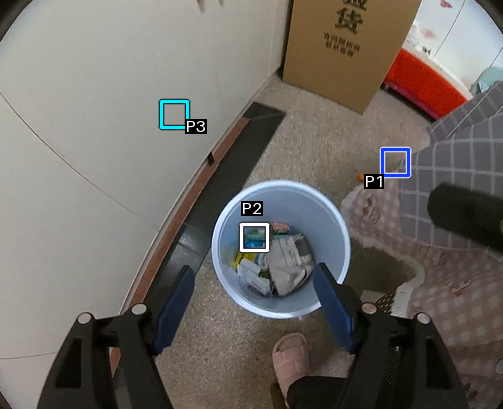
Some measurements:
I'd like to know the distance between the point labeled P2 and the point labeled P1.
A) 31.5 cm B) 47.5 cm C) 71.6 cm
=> C
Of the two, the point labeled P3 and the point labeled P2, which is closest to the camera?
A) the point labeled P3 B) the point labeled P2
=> A
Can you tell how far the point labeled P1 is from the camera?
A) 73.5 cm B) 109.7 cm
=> A
